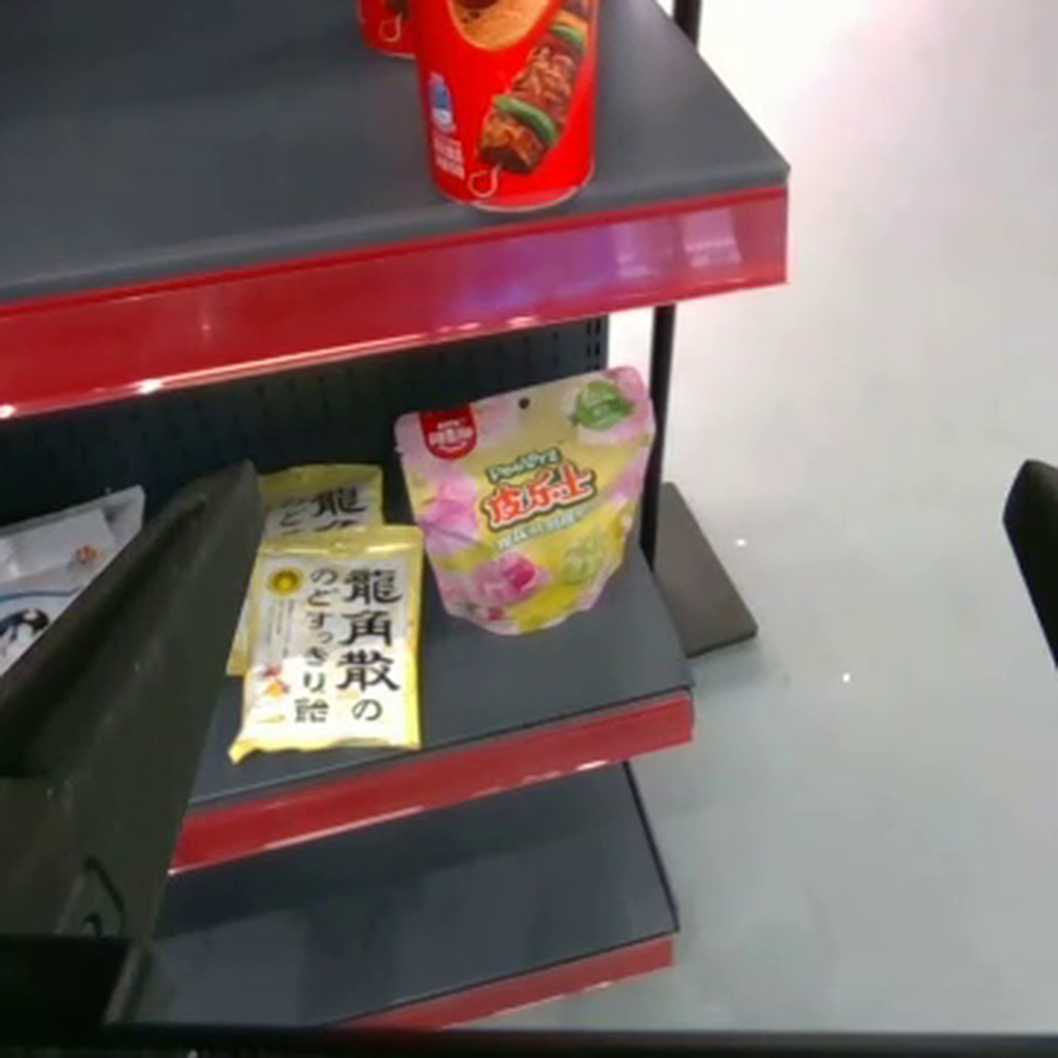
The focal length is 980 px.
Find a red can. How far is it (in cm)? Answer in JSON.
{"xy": [504, 48], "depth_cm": 33.9}
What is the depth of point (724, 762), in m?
1.322
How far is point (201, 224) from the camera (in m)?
0.380
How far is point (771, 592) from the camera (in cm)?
149.9
